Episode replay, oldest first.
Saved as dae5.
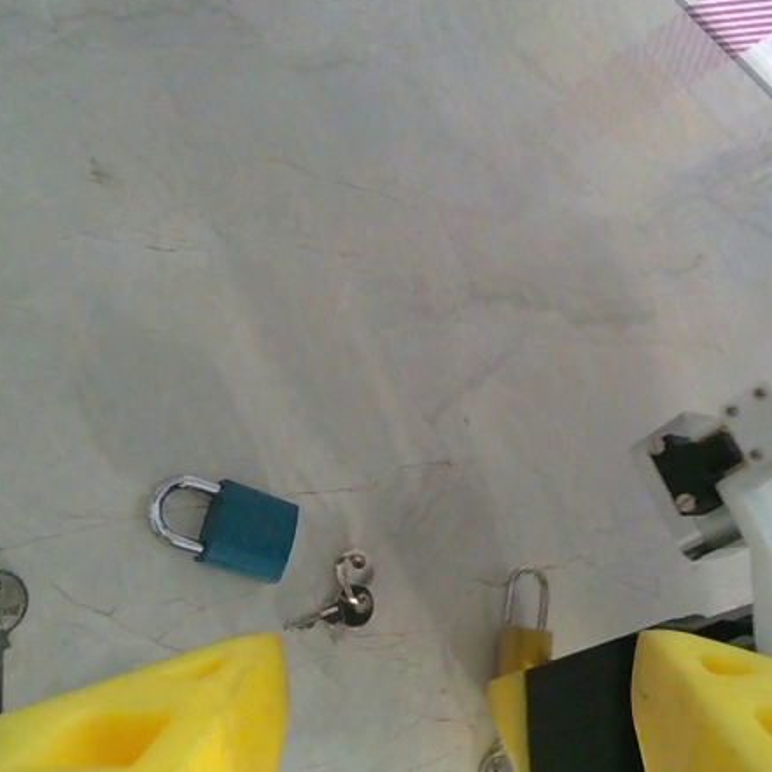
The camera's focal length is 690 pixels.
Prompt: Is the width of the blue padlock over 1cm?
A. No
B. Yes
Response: B. Yes

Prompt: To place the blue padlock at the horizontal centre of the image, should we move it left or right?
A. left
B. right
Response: B. right

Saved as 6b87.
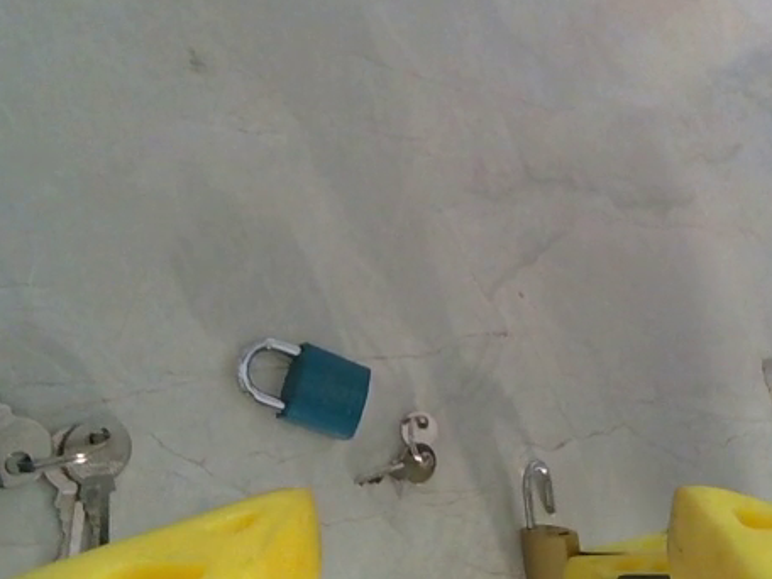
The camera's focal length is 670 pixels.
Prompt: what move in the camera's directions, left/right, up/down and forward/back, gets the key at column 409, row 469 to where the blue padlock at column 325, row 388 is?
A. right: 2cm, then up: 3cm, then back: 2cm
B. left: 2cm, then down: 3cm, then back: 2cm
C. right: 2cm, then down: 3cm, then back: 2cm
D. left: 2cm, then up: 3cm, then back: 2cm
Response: D. left: 2cm, then up: 3cm, then back: 2cm

